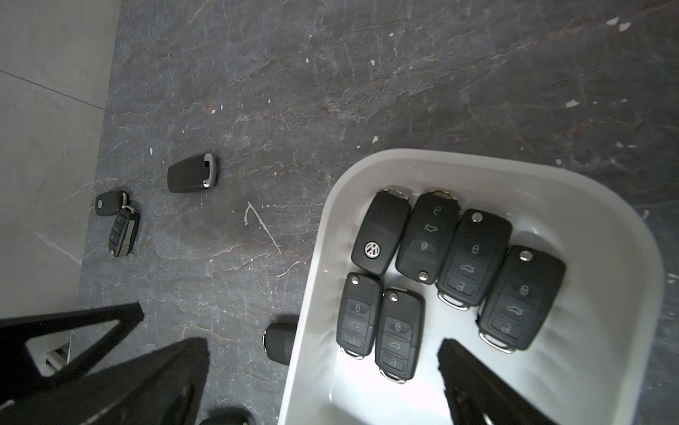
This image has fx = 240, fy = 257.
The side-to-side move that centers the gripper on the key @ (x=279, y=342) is 4.7 centimeters left.
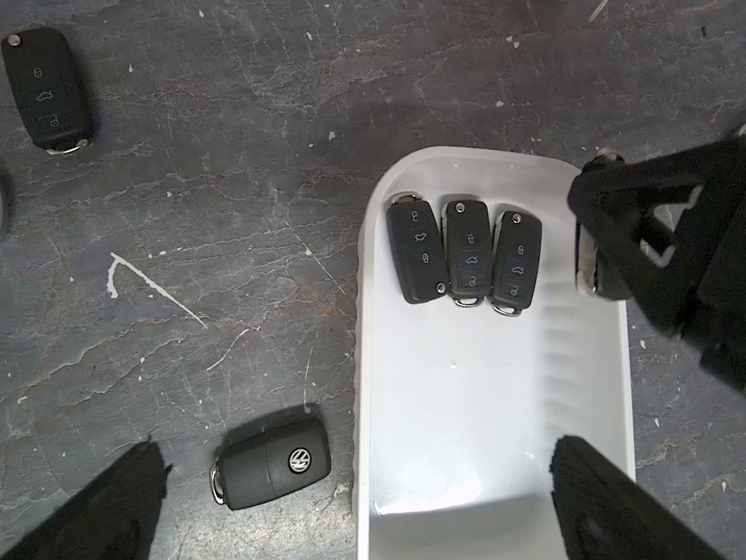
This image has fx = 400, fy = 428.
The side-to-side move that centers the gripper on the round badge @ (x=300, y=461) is 3.3 centimeters left.
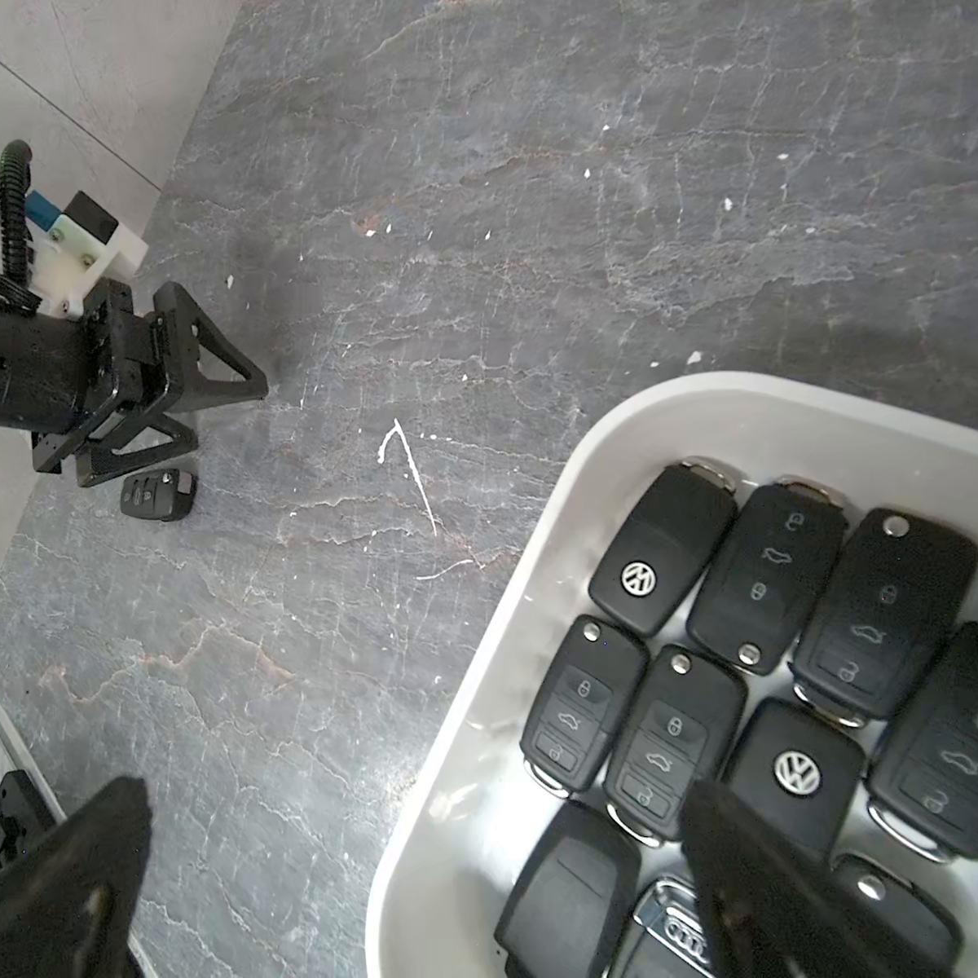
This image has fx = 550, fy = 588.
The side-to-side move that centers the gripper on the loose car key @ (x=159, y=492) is 19.0 centimeters left.
